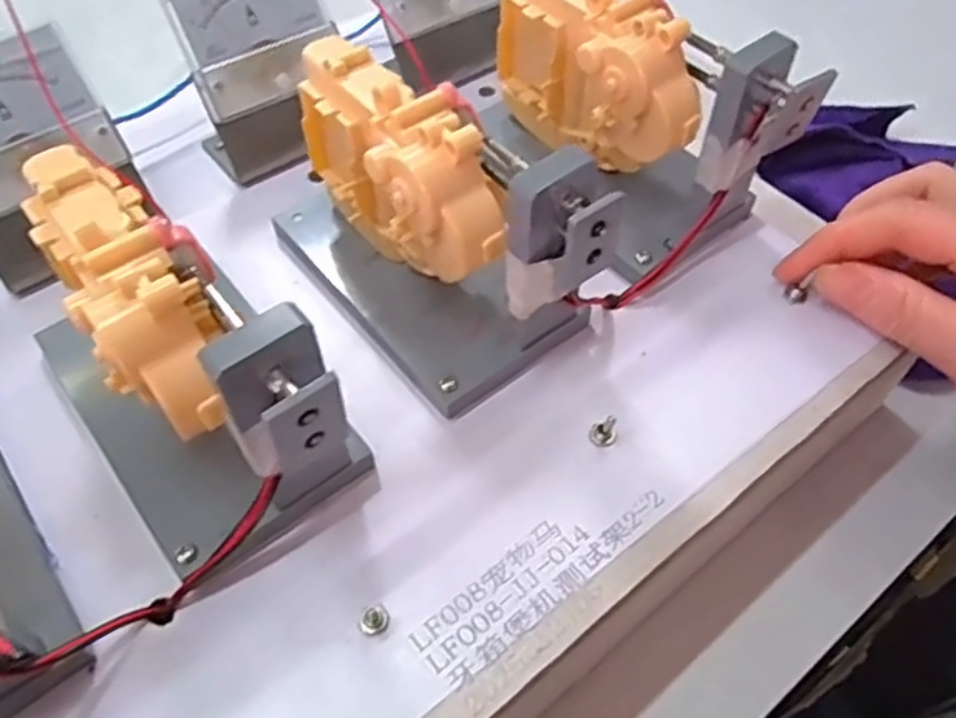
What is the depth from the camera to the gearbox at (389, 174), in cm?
26.2
